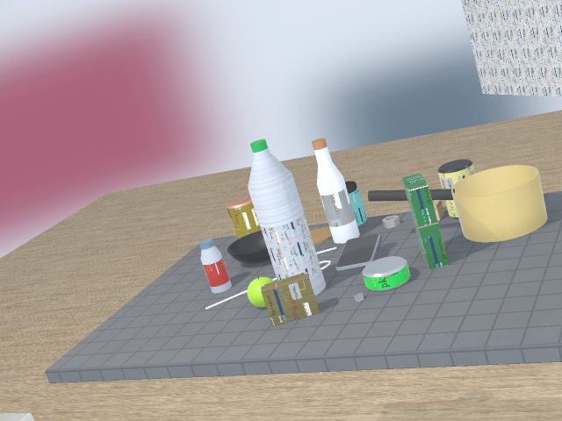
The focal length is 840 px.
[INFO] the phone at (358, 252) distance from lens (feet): 5.7
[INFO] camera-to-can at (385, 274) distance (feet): 5.0
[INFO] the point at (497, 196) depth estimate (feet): 5.1
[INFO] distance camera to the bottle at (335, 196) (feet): 6.0
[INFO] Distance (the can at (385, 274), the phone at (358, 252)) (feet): 0.7
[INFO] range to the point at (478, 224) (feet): 5.3
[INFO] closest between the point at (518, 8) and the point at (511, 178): point at (511, 178)
